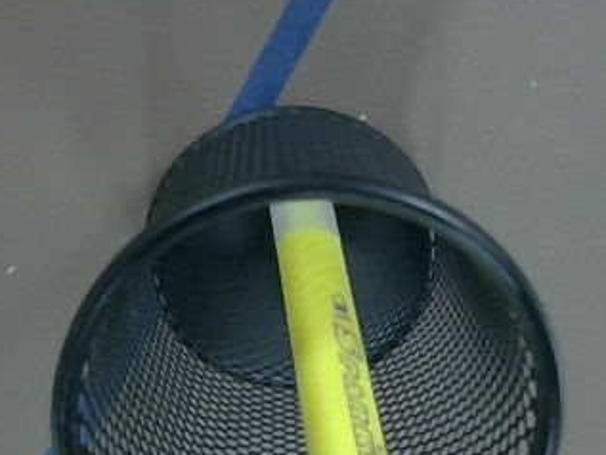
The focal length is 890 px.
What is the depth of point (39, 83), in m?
0.236
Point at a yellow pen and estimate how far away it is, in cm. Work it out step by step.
Position in the image: (345, 446)
Edge pixels: (303, 416), (374, 404)
Size in the image = √((374 - 303)² + (416 - 404)²) = 72 px
Real size ≈ 1.4 cm
Depth = focal length × real size / size in the image = 890 × 1.4 / 72 = 17.3 cm
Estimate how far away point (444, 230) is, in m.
0.152
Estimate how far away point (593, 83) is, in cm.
24.5
